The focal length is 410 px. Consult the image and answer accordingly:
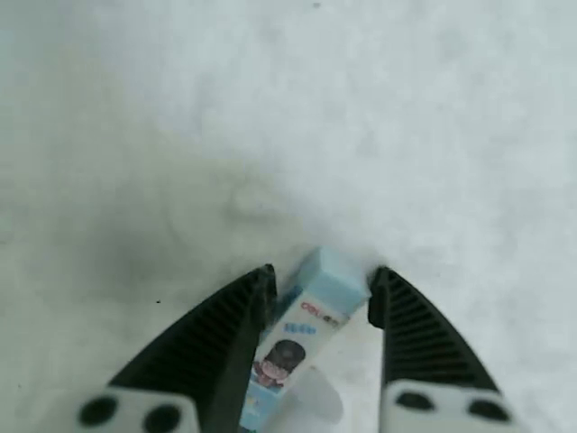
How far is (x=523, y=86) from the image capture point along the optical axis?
11.5 cm

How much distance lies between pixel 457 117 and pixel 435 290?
6.0cm

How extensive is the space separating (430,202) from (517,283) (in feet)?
0.140

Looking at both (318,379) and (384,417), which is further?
(318,379)

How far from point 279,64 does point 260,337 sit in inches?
3.30

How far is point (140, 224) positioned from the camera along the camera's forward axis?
0.470 ft

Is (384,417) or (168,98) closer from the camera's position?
(384,417)

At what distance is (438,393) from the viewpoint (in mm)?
79

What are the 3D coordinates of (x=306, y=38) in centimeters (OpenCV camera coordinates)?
(0.7, -4.9, 11.8)

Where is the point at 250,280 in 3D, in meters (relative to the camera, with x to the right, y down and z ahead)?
(-0.010, 0.021, 0.124)

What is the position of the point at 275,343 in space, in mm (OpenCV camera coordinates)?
(-2, 42, 129)

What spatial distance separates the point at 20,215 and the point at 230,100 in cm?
8.7

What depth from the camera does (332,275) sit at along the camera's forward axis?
12.8 centimetres

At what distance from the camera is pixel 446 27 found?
0.367 feet

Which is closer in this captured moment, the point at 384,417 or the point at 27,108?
the point at 384,417

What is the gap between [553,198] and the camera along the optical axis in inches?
5.05

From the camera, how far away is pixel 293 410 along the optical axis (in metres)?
0.165

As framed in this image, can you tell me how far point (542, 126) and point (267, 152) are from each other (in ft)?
0.270

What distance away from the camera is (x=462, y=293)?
0.142 m

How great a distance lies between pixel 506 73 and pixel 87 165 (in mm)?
131

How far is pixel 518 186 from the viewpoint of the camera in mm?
128
